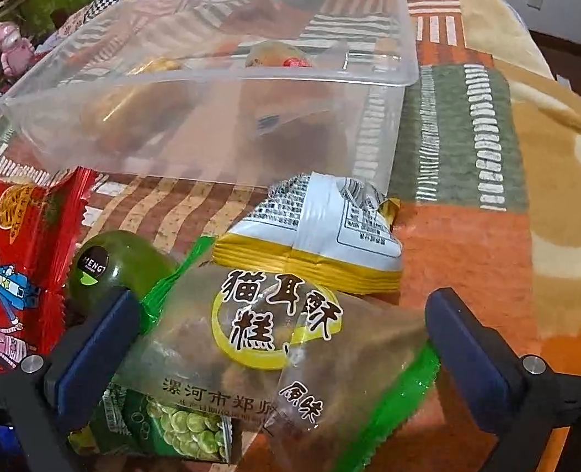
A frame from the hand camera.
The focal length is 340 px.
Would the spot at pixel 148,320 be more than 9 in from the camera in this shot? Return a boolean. False
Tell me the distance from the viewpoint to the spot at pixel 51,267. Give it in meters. 0.103 m
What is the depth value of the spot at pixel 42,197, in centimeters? 10.6 cm
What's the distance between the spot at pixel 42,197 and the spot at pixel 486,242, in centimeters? 19.2 cm
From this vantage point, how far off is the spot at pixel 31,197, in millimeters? 106 mm
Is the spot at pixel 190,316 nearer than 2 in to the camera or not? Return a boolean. False
